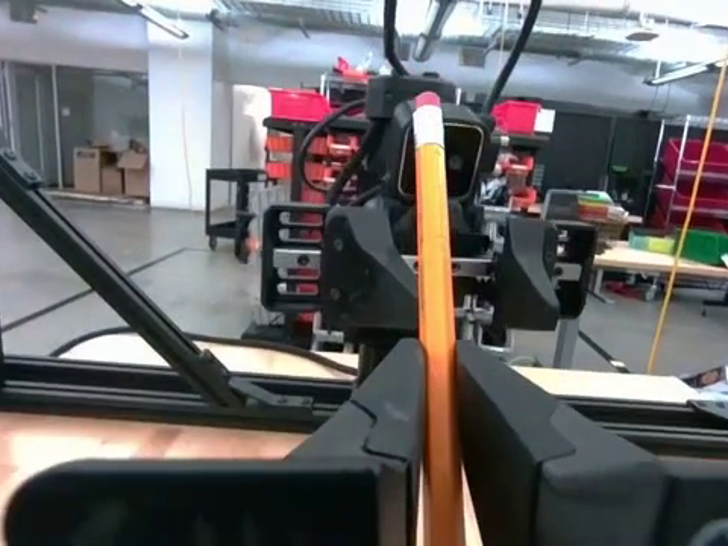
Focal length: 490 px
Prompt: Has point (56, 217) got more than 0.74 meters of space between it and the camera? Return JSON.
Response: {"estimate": false}

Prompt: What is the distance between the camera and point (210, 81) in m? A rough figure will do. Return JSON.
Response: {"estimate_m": 4.8}

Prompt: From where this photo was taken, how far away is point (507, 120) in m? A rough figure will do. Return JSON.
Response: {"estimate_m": 2.0}

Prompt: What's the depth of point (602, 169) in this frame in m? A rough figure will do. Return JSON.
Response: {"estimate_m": 3.8}

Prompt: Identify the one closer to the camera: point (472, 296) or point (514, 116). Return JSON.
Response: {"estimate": "point (472, 296)"}

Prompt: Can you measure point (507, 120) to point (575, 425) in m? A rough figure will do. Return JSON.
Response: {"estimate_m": 2.1}

